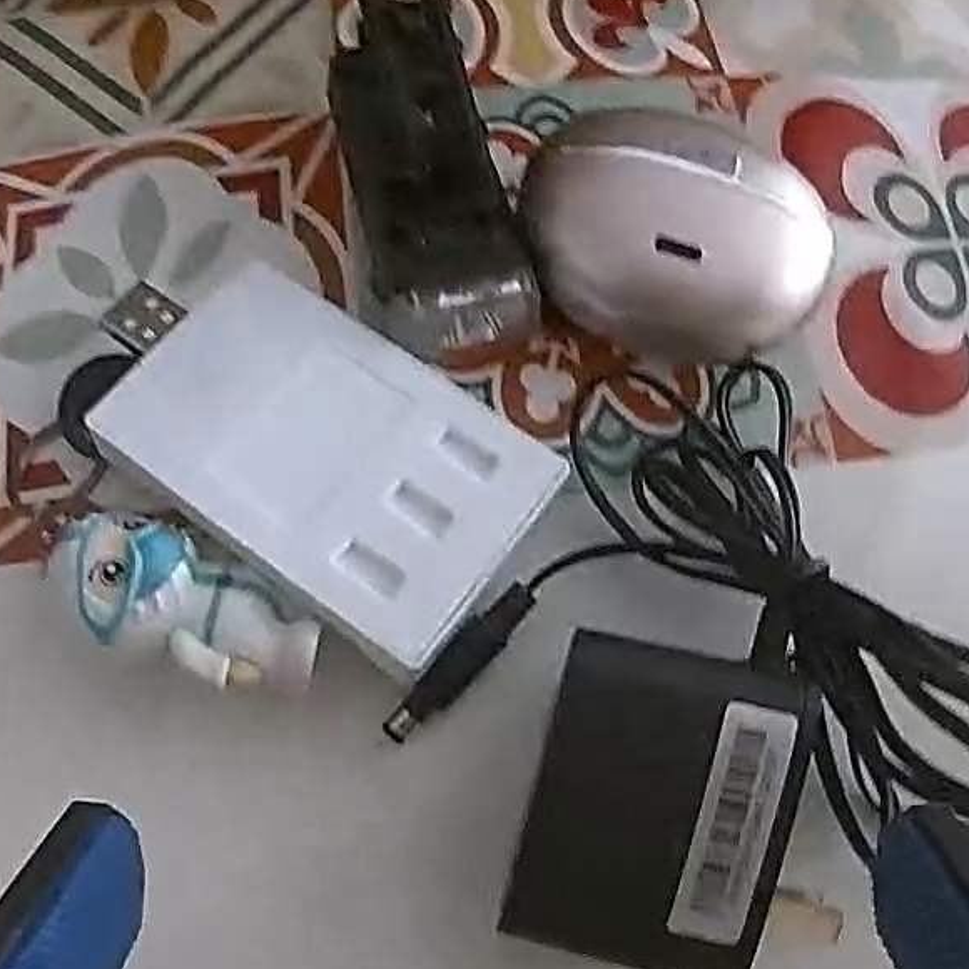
Would a gripper nudging the black power adapter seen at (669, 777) straight to the image's vertical midline push it left or right?
Left.
Which direction, left or right, would a camera pan that heads away from the black power adapter?
Left.
